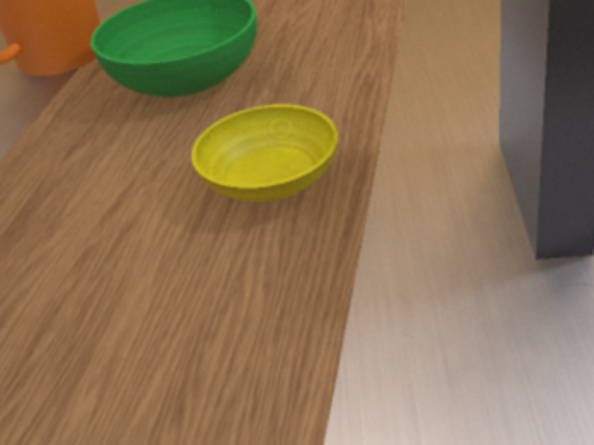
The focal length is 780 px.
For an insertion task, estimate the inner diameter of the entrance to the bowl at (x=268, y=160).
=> 3 inches
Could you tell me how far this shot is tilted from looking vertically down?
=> 51 deg
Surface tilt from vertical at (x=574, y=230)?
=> 0 deg
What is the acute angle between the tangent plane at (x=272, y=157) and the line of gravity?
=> 90 deg
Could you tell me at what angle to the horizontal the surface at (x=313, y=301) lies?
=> 0 deg
